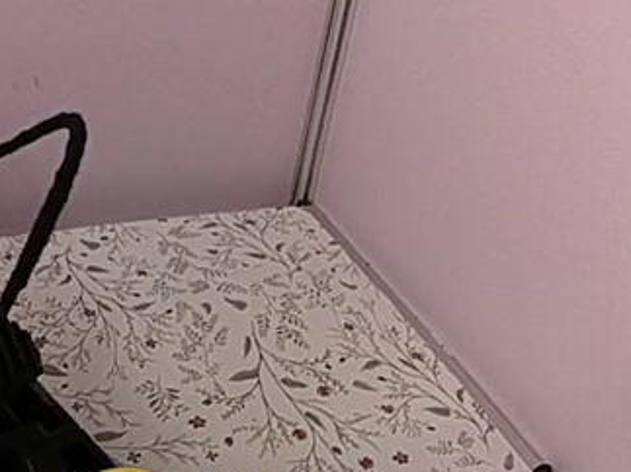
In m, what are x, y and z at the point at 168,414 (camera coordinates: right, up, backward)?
(-0.148, -0.180, -0.646)

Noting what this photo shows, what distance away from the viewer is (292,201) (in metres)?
1.147

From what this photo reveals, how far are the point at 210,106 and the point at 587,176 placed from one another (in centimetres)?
56.3

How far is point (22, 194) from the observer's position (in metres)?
0.903

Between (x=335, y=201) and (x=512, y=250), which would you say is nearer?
(x=512, y=250)

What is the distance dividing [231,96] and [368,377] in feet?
1.566

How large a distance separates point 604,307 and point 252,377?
1.254 ft

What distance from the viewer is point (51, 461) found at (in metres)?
0.244

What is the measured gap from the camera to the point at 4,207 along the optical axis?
0.900 metres

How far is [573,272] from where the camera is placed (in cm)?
66.5

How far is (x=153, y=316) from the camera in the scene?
2.536 feet

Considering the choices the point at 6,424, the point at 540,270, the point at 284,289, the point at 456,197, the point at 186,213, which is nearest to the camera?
the point at 6,424

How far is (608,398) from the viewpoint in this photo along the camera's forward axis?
2.058 feet

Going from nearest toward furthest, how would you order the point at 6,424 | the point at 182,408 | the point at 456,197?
1. the point at 6,424
2. the point at 182,408
3. the point at 456,197

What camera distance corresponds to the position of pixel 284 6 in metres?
0.946

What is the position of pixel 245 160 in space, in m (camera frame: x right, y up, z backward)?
(-0.111, 0.121, -1.059)

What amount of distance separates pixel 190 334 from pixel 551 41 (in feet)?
1.703

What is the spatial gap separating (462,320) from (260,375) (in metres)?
0.270

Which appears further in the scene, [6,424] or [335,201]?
[335,201]

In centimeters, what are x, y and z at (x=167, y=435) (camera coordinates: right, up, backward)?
(-14.6, -19.5, -62.0)

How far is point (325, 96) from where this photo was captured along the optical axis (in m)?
1.041

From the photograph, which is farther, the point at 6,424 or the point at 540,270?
the point at 540,270

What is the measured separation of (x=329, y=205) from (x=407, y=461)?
514mm
